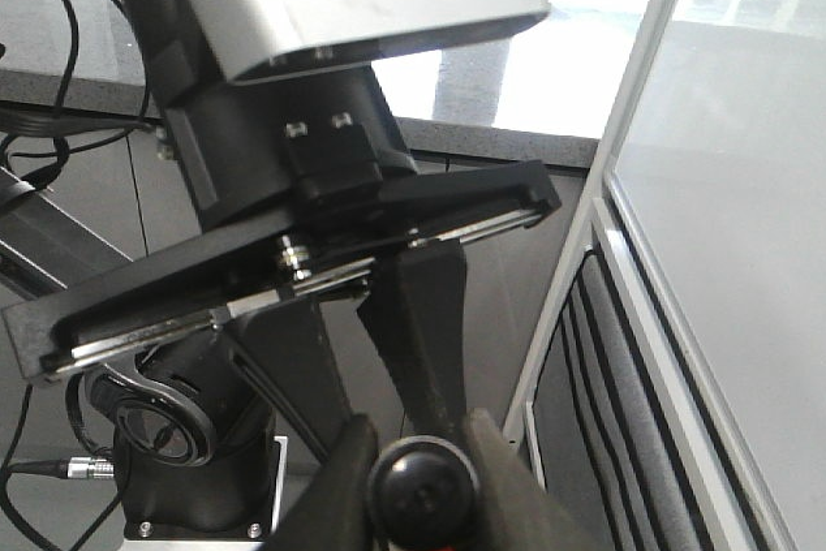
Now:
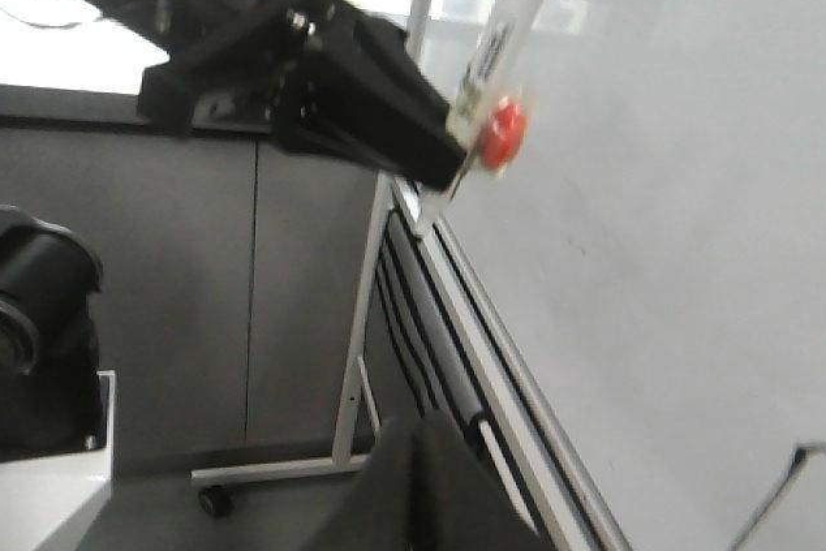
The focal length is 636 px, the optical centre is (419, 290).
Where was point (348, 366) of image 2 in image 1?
[514, 405]
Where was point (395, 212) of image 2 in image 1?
[594, 255]
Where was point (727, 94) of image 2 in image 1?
out of view
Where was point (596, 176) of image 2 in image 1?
out of view
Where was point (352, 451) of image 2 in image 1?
hidden
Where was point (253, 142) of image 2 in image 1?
[444, 164]
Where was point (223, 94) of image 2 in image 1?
moved
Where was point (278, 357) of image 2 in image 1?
hidden
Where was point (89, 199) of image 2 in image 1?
hidden
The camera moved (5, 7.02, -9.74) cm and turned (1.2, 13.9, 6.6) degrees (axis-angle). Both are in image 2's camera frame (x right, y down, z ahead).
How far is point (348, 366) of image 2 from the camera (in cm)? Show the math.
Match in image 1: (514, 405)
Lens distortion: small
With the camera's turn undone = (514, 405) rotated by (-1.2, -13.9, -6.6) degrees = (373, 415)
Parallax in y = 415 - 366 = 49 px
Pixels from centre = 415 - 290 = 125 px
Depth = (focal length * move down - pixels from centre * move ahead) / parallax = (636 * 7.02 - 125 * (-9.74)) / 49 = (4464.72 - (-1217.5)) / 49 = 5682.22 / 49 = 116.0 cm
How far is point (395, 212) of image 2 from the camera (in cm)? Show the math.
Match in image 1: (594, 255)
Lens distortion: small
With the camera's turn undone = (594, 255) rotated by (-1.2, -13.9, -6.6) degrees = (432, 259)
Parallax in y = 259 - 212 = 47 px
Pixels from centre = 259 - 290 = -31 px
Depth = (focal length * move down - pixels from centre * move ahead) / parallax = (636 * 7.02 - (-31) * (-9.74)) / 47 = (4464.72 - 301.94) / 47 = 4162.78 / 47 = 88.6 cm
